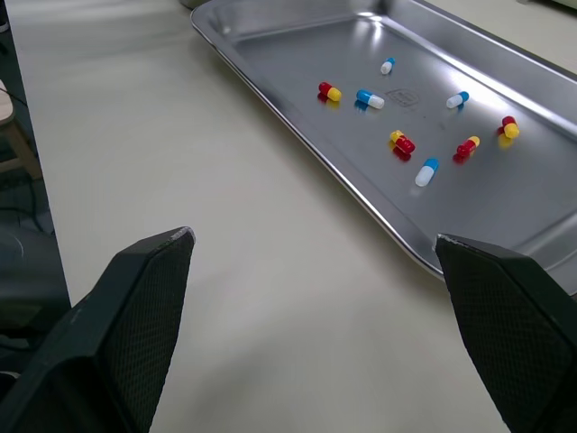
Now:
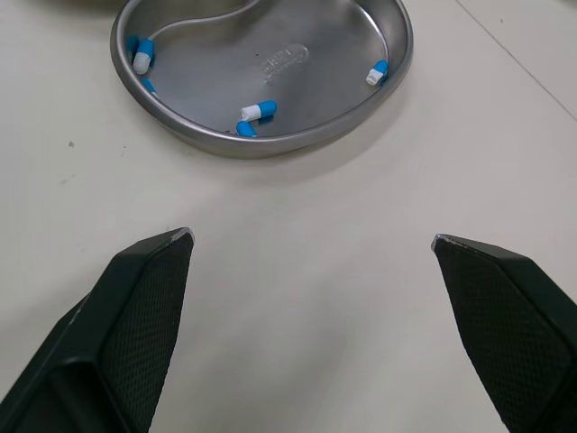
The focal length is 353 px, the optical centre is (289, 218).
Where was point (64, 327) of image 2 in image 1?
on the gripper
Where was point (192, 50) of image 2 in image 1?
out of view
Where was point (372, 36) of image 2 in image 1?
out of view
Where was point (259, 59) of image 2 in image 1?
out of view
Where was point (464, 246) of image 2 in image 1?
on the gripper
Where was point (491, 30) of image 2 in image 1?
out of view
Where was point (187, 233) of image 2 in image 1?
on the gripper
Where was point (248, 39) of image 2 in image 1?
out of view
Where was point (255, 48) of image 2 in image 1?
out of view
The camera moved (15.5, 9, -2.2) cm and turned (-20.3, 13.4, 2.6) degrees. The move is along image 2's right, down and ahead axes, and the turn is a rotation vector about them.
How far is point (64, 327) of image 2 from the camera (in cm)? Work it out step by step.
Same point in image 1: it moves with the camera, so can't triangulate
Depth by eye ~ 5.9 cm
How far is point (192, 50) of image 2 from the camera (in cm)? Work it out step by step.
Same point in image 1: out of view, so can't triangulate
Depth by eye ~ 19.6 cm
